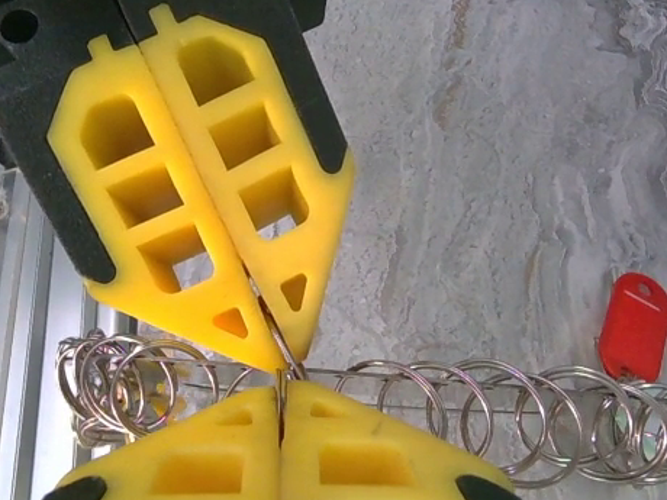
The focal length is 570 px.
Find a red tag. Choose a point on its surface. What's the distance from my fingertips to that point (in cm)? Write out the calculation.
Where the fingertips would meet: pixel (280, 414), depth ~ 9.3 cm
Red tag: pixel (631, 344), depth ~ 20.4 cm
Ahead = object depth - fingertip depth = 20.4 - 9.3 = 11.1 cm
Right of the fingertips ~ 12.9 cm
Down from the fingertips ~ 1.7 cm
Total distance = sqrt(ahead**2 + right**2 + down**2) = sqrt(11.1**2 + 12.9**2 + 1.7**2) = 17.1 cm
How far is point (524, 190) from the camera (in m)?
0.26
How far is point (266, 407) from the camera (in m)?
0.08
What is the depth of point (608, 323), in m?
0.21
